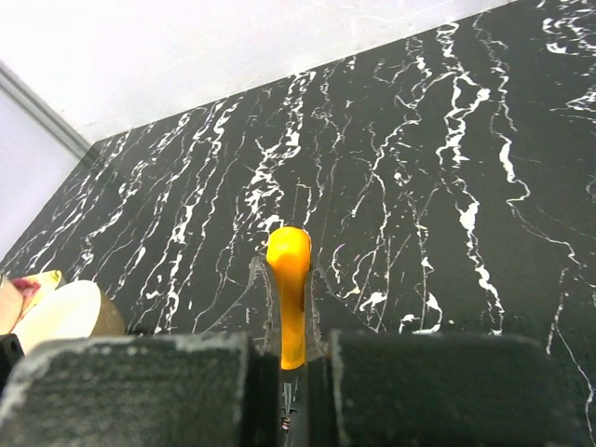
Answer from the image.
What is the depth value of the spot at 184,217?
46.0 cm
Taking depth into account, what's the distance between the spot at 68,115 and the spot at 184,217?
49.4 cm
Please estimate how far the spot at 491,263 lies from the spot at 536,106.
17.7 cm
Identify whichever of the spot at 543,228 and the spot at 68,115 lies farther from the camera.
the spot at 68,115
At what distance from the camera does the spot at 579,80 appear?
33.2 cm
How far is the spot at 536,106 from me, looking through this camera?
33.4 cm
